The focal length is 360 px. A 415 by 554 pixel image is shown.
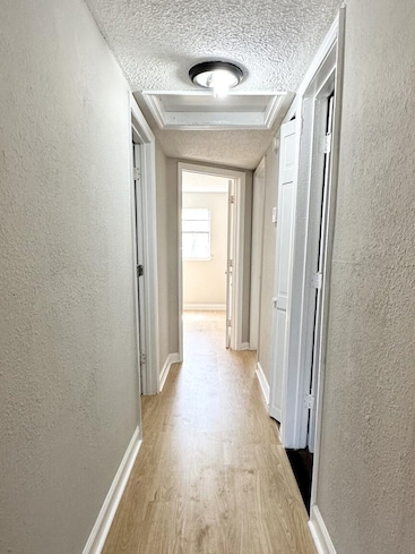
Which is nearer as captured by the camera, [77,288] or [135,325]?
[77,288]

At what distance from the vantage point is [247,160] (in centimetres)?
387

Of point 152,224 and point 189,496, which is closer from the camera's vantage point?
point 189,496

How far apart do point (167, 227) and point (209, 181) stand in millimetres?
2782

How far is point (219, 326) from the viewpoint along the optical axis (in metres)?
5.62

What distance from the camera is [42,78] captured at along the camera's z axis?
1.10m

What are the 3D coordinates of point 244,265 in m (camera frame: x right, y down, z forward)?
(0.45, -0.09, 4.37)

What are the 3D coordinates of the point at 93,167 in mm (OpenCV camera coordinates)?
(-467, -429, 1531)

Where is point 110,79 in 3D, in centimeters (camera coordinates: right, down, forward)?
(-45, -89, 179)

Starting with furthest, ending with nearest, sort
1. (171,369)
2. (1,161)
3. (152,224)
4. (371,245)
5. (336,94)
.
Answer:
(171,369)
(152,224)
(336,94)
(371,245)
(1,161)

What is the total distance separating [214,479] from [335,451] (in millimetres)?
867

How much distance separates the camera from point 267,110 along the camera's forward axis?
270 cm

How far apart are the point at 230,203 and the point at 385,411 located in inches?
147

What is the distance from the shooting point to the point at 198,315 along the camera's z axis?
6.37m

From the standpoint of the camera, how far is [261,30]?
164 cm

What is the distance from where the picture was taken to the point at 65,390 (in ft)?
3.85

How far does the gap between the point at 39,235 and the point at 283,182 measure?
74.0 inches

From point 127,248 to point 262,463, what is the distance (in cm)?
151

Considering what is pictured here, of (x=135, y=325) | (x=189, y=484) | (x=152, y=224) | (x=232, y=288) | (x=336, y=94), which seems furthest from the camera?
(x=232, y=288)

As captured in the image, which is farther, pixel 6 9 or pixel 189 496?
pixel 189 496

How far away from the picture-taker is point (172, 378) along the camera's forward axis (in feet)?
11.4

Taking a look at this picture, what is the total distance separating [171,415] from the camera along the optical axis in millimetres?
2703

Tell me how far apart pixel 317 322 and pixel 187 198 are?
16.0ft
